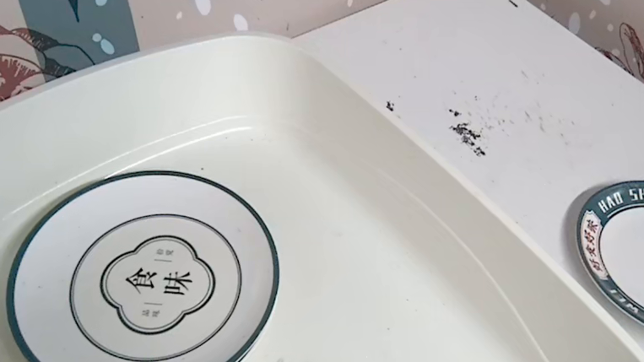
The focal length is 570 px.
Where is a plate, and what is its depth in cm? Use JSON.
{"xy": [148, 268], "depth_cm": 41.7}
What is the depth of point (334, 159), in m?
0.509
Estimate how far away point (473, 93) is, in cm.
65.2
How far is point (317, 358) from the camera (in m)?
0.418
